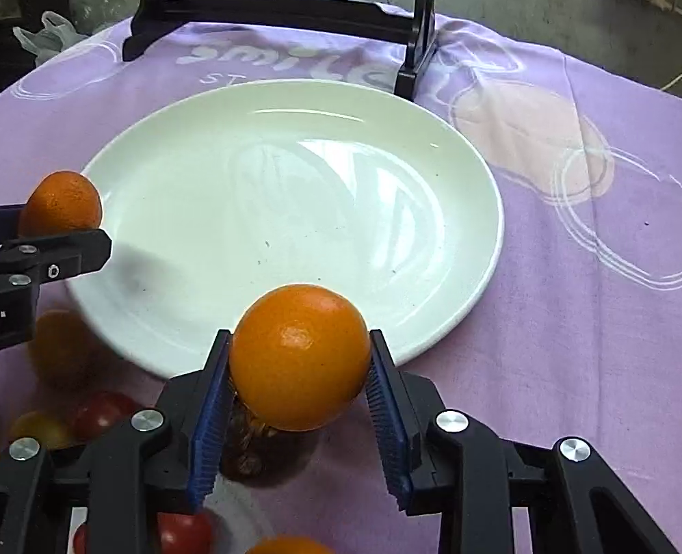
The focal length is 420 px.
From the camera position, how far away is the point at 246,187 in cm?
26.3

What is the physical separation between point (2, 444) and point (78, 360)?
0.232ft

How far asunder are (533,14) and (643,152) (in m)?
0.704

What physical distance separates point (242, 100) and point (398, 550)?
30.9cm

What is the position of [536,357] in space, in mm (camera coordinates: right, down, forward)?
(103, 44, 202)

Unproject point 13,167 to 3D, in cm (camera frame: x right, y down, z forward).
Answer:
(-28.4, -9.0, 27.6)

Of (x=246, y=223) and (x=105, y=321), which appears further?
(x=246, y=223)

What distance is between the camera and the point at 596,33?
0.739 metres

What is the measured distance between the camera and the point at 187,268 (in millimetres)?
221

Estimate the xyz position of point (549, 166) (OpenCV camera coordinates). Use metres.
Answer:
(0.163, -0.081, 0.290)

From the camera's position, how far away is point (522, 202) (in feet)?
0.883

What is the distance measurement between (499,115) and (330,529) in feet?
1.081

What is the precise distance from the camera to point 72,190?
15.2cm

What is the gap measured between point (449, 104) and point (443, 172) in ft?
0.407

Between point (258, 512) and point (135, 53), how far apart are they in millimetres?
507

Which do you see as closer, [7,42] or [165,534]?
[165,534]

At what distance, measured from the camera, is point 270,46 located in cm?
40.5

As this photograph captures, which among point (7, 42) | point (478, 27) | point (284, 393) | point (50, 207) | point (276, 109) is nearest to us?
point (284, 393)

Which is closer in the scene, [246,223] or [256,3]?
[246,223]

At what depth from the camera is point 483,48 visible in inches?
16.42

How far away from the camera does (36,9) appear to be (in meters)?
0.946

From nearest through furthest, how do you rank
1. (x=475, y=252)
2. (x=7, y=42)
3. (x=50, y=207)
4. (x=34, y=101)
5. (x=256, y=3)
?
(x=50, y=207), (x=475, y=252), (x=34, y=101), (x=256, y=3), (x=7, y=42)

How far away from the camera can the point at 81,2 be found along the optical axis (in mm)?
1061
